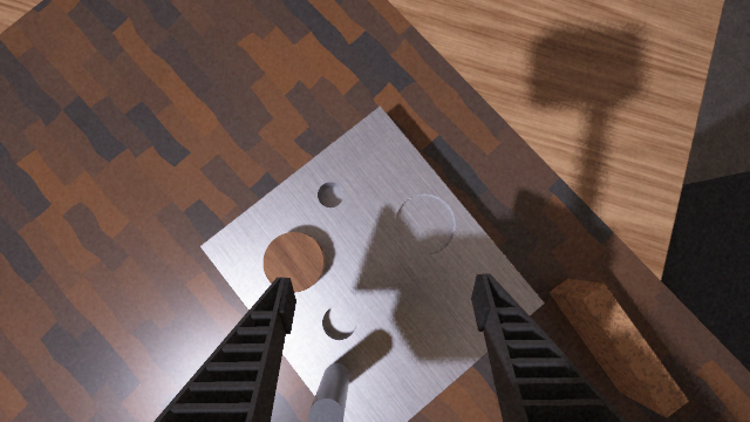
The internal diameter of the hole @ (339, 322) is 2.0cm.
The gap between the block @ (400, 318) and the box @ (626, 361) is 1.6cm.
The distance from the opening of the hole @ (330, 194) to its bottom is 1.7cm.
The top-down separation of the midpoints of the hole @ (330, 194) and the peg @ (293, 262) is 4.4cm.
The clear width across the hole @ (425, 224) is 3.6cm.
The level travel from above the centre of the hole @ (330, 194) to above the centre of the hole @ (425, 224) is 5.9cm.
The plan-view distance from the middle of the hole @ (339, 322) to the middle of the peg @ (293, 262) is 4.3cm.
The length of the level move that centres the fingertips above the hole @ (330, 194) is 5.4cm.
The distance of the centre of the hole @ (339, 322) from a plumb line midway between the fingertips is 3.6cm.
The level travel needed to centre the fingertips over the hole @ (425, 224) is 4.0cm.
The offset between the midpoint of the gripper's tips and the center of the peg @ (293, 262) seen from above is 4.8cm.
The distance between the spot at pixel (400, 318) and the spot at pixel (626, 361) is 12.6cm.
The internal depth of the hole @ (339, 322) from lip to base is 0.8cm.
